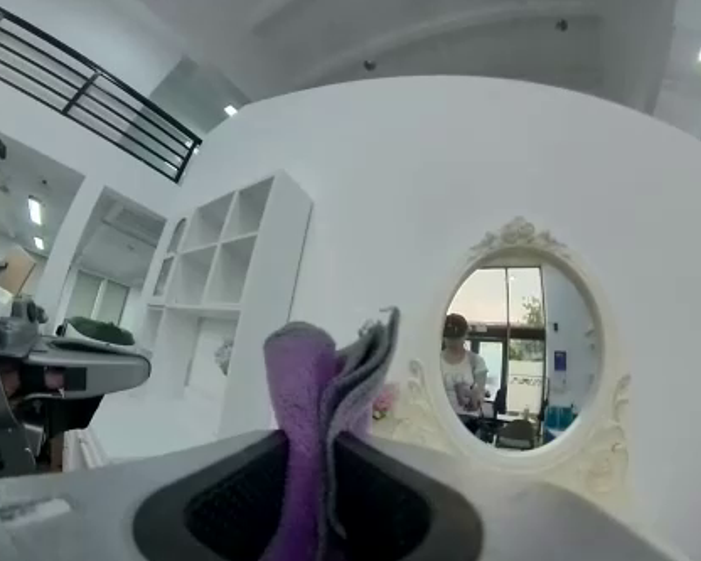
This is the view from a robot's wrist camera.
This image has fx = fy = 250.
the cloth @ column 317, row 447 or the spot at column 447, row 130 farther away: The spot at column 447, row 130
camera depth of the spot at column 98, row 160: 175 cm
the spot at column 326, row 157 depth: 140 cm
